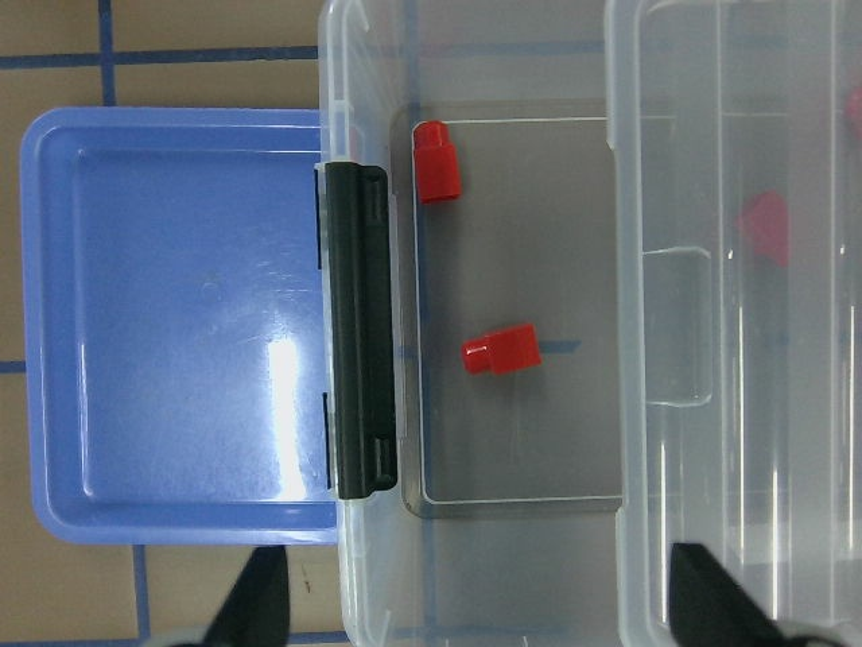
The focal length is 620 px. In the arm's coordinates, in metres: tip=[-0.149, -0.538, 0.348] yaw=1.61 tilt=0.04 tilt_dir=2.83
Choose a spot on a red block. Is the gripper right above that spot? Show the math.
Red block: at (501, 348)
Where the gripper would land: (444, 368)
Gap right in the image: about 0.042 m
Gap up in the image: about 0.019 m
Image right, in the arm's axes = (cos(yaw), sin(yaw)) = (cos(1.61), sin(1.61)) = (-0.039, 0.999)
Image up, in the arm's axes = (-sin(yaw), cos(yaw)) = (-0.999, -0.039)
Move = gap right * image right + gap up * image up = 0.042 * (-0.039, 0.999) + 0.019 * (-0.999, -0.039) = (-0.021, 0.041) m
Goal = tip + move = (-0.149, -0.538) + (-0.021, 0.041) = (-0.170, -0.497) m
Length of the move = sqrt((-0.021)^2 + 0.041^2) = 0.046 m
Lined up (within 0.02 m)? 0.046 >= 0.02, so no
